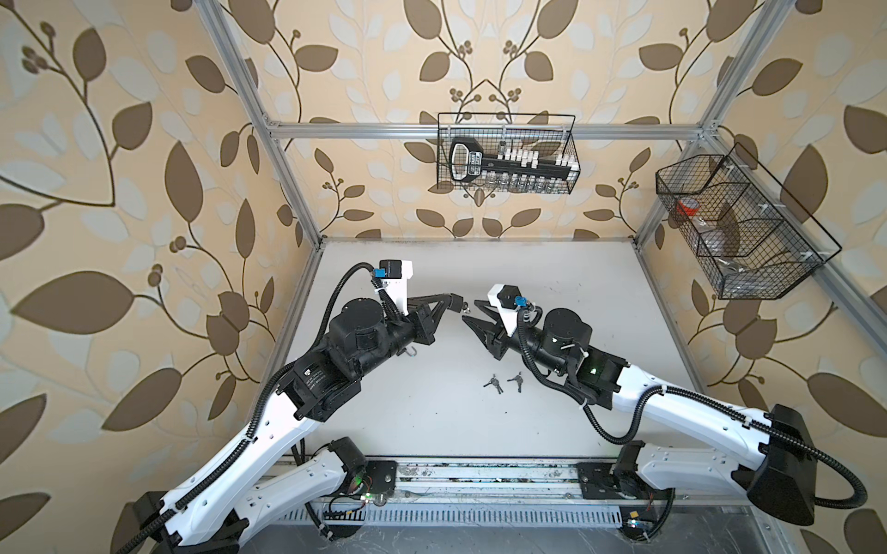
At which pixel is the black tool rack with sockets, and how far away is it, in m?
(511, 169), 0.866 m
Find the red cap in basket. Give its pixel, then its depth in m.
(689, 205), 0.893 m
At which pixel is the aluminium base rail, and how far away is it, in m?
(458, 481), 0.761 m
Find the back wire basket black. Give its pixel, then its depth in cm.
(477, 153), 84.0 cm
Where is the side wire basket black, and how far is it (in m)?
(752, 240), 0.743 m
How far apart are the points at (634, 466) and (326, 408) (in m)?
0.568
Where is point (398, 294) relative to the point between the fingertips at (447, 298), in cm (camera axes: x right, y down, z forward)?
-7.7, -1.3, -8.0
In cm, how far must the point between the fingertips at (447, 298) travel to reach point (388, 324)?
14.5
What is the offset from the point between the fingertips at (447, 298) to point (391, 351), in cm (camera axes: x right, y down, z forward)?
-8.1, 7.2, -10.9
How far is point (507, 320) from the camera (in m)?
0.608
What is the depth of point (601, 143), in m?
0.980
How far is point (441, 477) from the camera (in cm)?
76.5
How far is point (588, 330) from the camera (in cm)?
51.3
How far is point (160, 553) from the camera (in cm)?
37.0
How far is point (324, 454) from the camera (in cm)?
63.9
